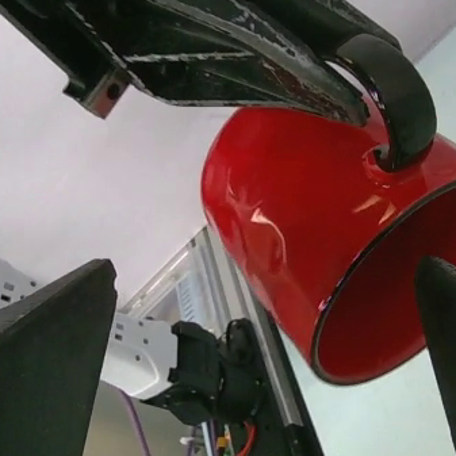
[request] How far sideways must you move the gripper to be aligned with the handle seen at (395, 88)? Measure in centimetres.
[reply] right by 3.2 cm
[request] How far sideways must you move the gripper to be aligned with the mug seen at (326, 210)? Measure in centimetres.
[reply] right by 1.8 cm
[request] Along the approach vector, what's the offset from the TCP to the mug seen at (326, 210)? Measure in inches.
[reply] 0.7 in
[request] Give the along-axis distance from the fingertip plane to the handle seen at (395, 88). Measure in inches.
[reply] 0.9 in
